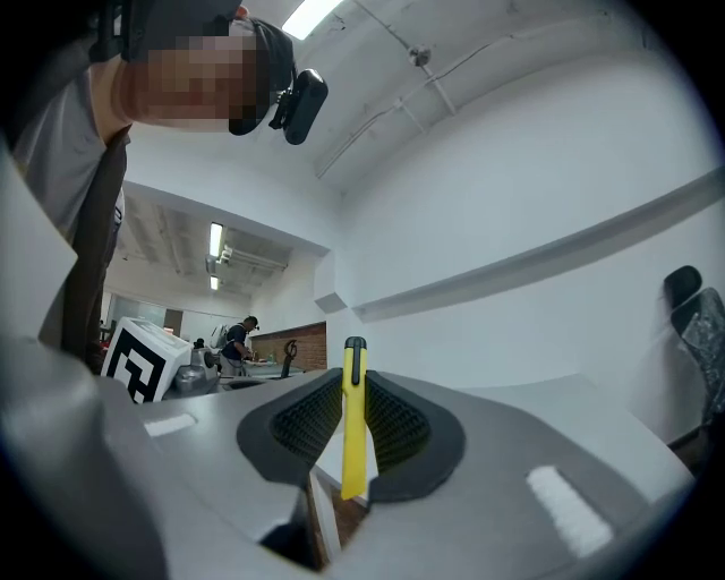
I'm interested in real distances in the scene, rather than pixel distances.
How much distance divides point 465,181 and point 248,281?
21.820 feet

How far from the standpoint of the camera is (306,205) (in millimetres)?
1898

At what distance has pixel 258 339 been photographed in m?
5.037

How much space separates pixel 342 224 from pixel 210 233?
2656mm

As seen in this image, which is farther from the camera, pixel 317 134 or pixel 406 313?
pixel 317 134

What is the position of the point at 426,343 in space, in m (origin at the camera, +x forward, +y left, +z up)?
(1.257, -0.515, -0.471)

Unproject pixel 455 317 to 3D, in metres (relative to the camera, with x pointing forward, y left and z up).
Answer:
(1.136, -0.688, -0.244)

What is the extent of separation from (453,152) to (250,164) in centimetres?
207.6

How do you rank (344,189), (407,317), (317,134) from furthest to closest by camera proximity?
(344,189)
(317,134)
(407,317)

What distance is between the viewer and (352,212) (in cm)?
212.4

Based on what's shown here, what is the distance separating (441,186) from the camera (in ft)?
4.083

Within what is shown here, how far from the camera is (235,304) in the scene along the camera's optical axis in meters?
6.231

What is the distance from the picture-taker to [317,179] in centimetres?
213.7

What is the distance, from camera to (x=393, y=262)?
1.471 meters

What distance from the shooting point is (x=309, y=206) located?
6.348 ft

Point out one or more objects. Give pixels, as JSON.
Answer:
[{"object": "yellow utility knife", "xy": [355, 419]}]

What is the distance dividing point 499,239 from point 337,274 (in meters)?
1.451

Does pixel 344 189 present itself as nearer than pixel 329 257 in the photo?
No
